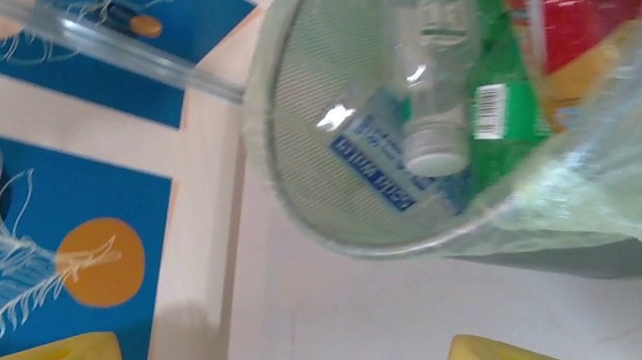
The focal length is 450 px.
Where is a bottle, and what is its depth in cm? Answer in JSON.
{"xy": [434, 44], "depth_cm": 28.8}
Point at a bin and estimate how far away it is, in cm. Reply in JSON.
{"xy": [570, 211], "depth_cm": 16.8}
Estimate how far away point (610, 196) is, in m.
0.168
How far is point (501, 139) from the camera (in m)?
0.257
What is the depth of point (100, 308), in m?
0.804
